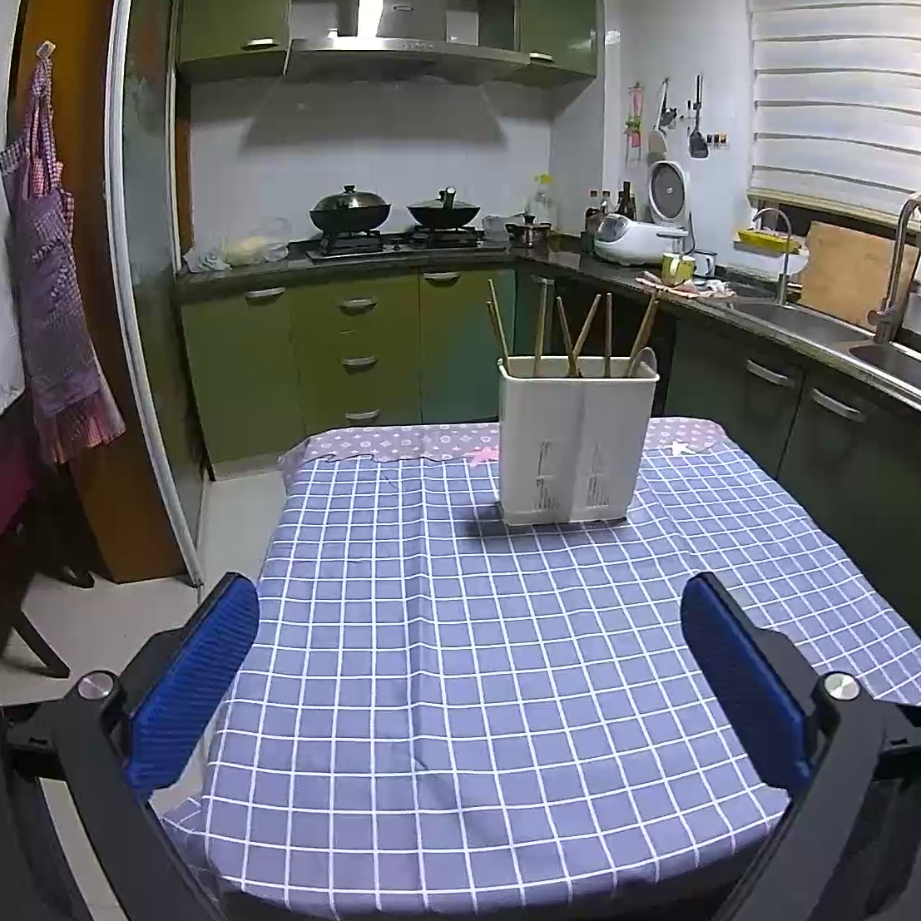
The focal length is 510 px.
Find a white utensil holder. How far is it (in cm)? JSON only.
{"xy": [578, 445], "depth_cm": 46.9}
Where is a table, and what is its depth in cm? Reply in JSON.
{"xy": [491, 724], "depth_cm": 30.6}
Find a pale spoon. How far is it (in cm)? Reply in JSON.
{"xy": [642, 362], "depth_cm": 48.0}
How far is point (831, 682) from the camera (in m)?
0.062
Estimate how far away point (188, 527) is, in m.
1.294
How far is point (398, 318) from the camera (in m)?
1.862
